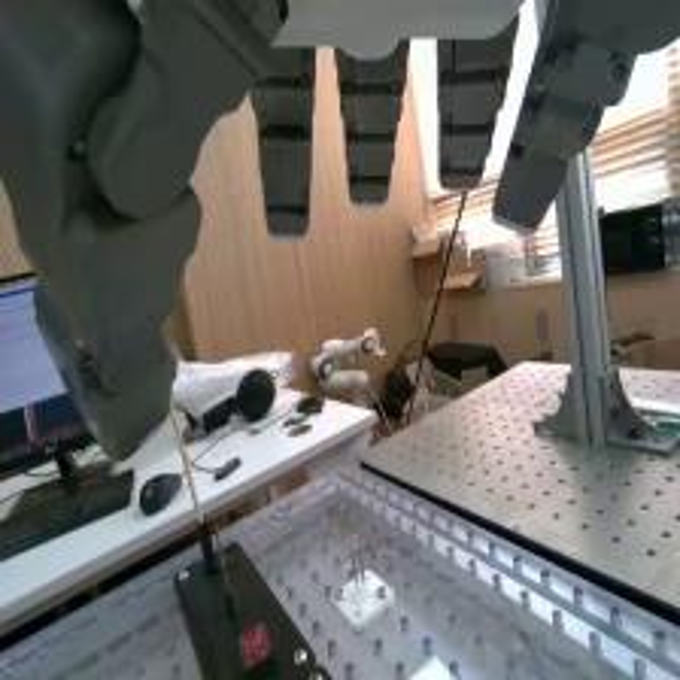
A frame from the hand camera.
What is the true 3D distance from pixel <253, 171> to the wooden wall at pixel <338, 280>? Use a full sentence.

Taking depth into account, pixel <253, 171> and the wooden wall at pixel <338, 280> are 0.84 m apart.

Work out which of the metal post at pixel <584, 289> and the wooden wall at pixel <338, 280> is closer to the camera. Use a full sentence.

The metal post at pixel <584, 289> and the wooden wall at pixel <338, 280> differ in depth, and the closer of them is the metal post.

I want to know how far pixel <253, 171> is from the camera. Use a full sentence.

In this image, the depth of pixel <253, 171> is roughly 2.79 m.

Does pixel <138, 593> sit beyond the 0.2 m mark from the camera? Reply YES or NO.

YES

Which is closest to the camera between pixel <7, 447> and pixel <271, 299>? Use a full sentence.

Of pixel <7, 447> and pixel <271, 299>, the shallower in depth is pixel <7, 447>.

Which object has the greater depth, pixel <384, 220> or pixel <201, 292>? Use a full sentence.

Out of pixel <384, 220> and pixel <201, 292>, the one further from the camera is pixel <384, 220>.

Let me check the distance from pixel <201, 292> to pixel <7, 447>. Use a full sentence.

Pixel <201, 292> and pixel <7, 447> sit about 1.71 m from each other.

